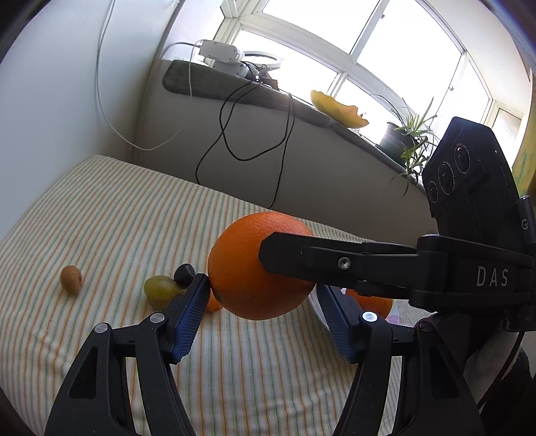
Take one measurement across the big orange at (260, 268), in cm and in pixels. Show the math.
Real size: about 5.9 cm
Edges: (258, 213), (262, 319)
Size in the image = sqrt((262 - 258)^2 + (319 - 213)^2) = 106 px
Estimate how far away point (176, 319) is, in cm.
7.2
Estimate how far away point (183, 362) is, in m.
0.135
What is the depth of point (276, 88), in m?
0.451
